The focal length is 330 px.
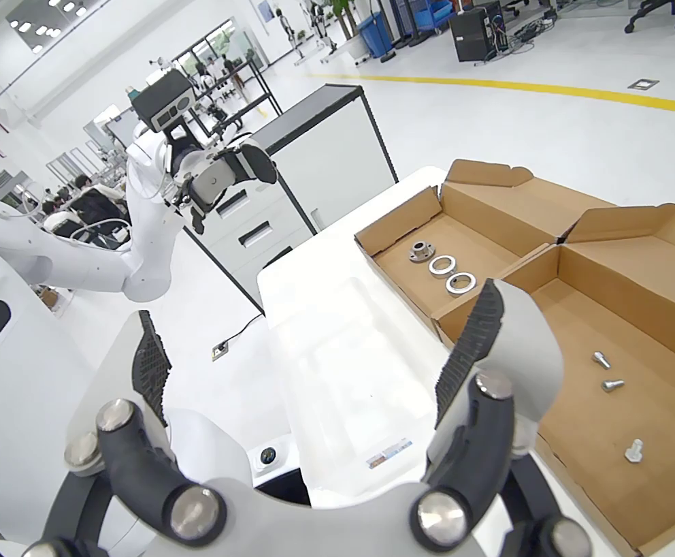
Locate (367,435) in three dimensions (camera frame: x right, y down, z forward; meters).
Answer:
(0.039, 0.235, 0.474)

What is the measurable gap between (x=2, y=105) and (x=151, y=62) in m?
2.390

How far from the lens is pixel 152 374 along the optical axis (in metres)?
0.093

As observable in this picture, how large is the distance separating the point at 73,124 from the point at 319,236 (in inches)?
230.63

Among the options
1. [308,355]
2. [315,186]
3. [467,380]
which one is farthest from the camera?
[315,186]

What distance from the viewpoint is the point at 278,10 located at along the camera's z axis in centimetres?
435.2

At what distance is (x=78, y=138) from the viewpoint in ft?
15.681

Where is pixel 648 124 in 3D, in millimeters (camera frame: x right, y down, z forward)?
(1659, -828, 1706)

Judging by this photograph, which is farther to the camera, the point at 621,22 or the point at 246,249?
the point at 621,22

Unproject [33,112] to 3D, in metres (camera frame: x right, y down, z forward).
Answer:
(-4.516, -2.485, 4.498)

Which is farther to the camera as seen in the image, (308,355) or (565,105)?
(565,105)

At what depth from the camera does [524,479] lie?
0.245 feet

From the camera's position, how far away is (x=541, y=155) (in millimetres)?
1956

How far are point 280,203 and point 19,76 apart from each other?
19.701 feet

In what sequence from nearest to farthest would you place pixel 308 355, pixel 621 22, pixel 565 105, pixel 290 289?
pixel 308 355, pixel 290 289, pixel 565 105, pixel 621 22

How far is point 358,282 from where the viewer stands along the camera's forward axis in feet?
2.380

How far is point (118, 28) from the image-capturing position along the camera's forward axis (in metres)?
4.300

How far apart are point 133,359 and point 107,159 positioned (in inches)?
231.31

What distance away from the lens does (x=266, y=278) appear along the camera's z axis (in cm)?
95.9

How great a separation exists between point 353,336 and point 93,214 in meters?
4.053

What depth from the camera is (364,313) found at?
2.143ft

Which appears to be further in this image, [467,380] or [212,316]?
[212,316]

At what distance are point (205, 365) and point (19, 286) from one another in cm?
187.0
